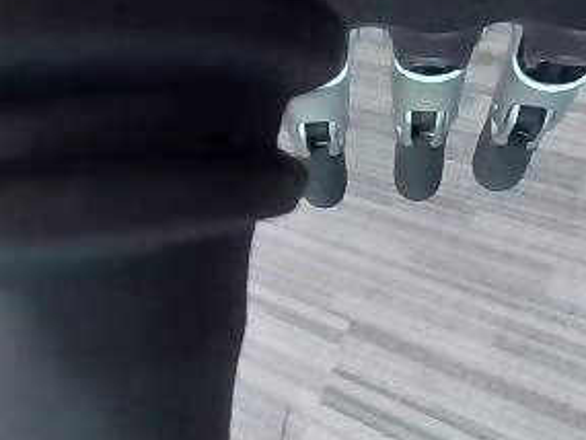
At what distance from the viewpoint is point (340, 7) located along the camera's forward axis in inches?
2.94

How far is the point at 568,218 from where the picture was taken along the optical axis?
0.583m

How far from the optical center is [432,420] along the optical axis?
0.591 m

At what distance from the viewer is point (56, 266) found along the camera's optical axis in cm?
4.6

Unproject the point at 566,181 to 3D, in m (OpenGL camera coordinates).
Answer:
(0.265, 0.037, -0.595)

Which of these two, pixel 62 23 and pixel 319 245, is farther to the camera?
pixel 319 245

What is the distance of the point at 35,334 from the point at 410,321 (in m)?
0.615

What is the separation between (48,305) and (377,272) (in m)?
0.642

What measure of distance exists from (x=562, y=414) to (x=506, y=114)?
0.462 meters

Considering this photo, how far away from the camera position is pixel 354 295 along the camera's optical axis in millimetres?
683

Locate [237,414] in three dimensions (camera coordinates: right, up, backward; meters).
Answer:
(-0.065, -0.230, -0.718)

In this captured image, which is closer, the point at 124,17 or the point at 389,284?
the point at 124,17

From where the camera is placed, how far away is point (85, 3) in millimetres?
49

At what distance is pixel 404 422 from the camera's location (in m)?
0.607

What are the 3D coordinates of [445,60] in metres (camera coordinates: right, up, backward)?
(0.035, 0.035, -0.144)

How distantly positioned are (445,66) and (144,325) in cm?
11.8

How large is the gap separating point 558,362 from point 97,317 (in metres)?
0.576

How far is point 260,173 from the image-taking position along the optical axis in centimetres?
5.9

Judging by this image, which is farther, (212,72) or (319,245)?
(319,245)

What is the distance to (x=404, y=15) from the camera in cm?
8.6

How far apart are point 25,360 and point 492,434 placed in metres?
0.584
